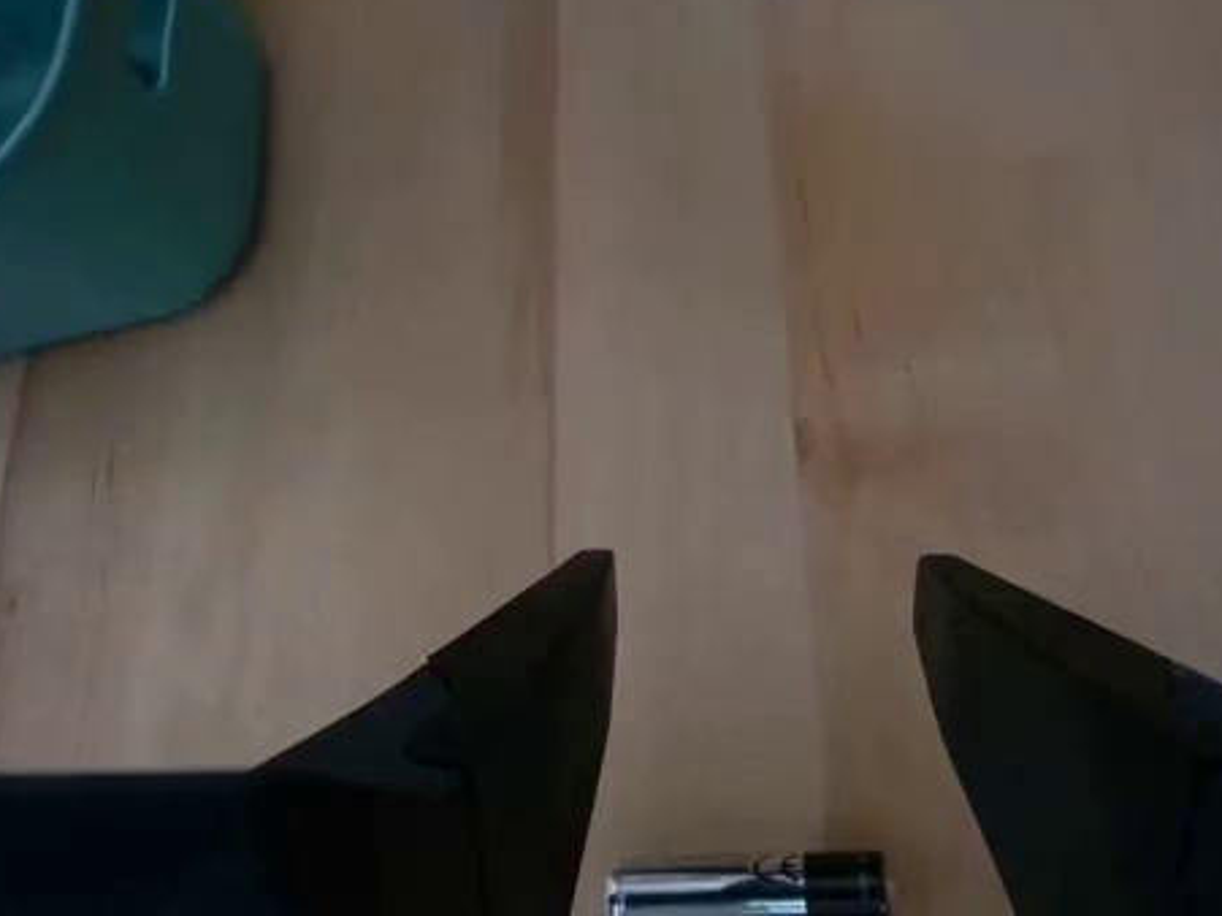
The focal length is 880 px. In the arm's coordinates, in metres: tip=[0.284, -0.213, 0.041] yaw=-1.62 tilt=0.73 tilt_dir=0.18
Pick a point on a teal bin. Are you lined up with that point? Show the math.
Teal bin: pixel (85, 36)
Where the gripper would land if lowered vertically: (796, 639)
Gap right in the picture: about -0.118 m
Gap up in the picture: about 0.102 m
Picture right, in the arm's axes = (cos(yaw), sin(yaw)) = (cos(-1.62), sin(-1.62)) = (-0.049, -0.999)
Picture up, in the arm's axes = (-sin(yaw), cos(yaw)) = (0.999, -0.049)
Move = gap right * picture right + gap up * picture up = -0.118 * (-0.049, -0.999) + 0.102 * (0.999, -0.049) = (0.108, 0.113) m
New position = tip + move = (0.284, -0.213) + (0.108, 0.113) = (0.392, -0.100) m
Distance to move = sqrt(0.108^2 + 0.113^2) = 0.156 m
Lined up (within 0.02 m)? 0.156 >= 0.02, so no
